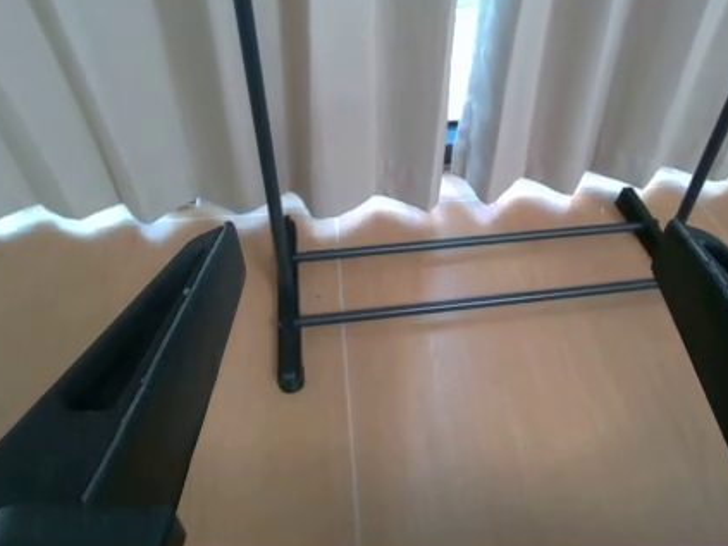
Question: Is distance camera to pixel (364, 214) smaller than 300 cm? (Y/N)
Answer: Y

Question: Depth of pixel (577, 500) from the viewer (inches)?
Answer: 31.4 in, roughly.

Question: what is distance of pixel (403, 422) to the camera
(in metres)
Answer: The camera is 0.901 m from pixel (403, 422).

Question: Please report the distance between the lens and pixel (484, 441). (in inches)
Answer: The camera is 34.3 in from pixel (484, 441).

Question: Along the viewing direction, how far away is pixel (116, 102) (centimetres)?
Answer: 106.2 cm.

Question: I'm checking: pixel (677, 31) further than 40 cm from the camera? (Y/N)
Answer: Y

